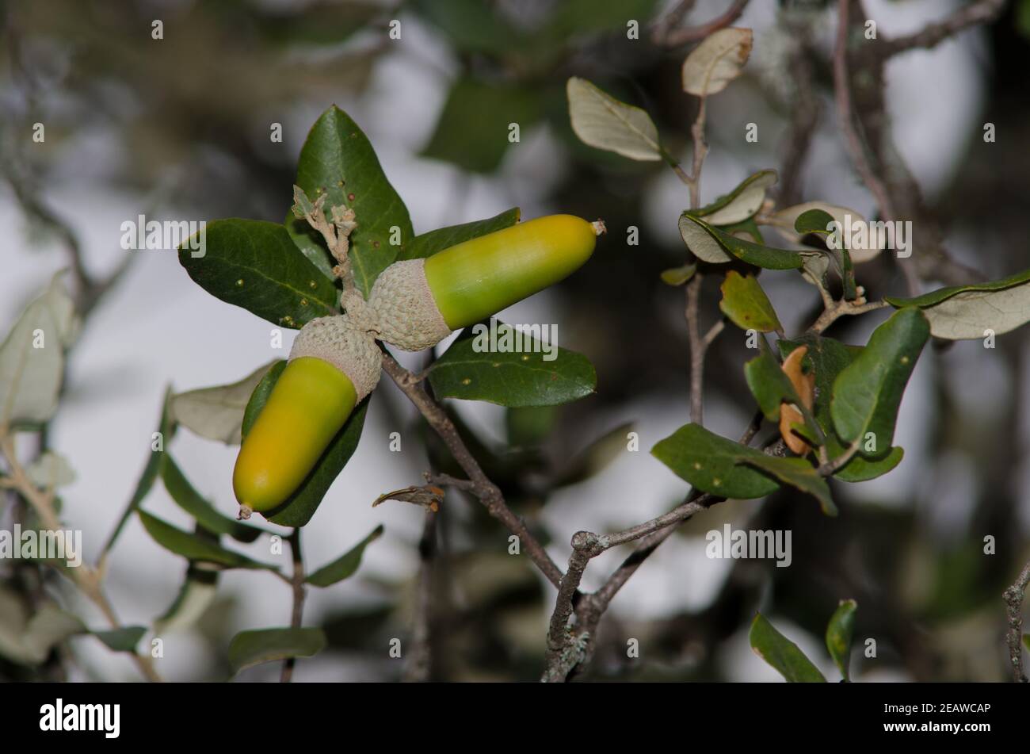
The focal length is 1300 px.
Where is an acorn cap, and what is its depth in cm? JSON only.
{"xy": [407, 307], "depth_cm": 18.3}
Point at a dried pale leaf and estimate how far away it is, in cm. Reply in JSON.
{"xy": [830, 209], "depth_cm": 21.4}
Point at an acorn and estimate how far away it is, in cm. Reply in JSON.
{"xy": [477, 278], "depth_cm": 18.1}
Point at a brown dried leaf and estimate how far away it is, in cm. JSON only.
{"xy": [803, 393], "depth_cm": 18.5}
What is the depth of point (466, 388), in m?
0.19
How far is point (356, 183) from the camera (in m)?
0.20
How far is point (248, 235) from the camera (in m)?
0.19
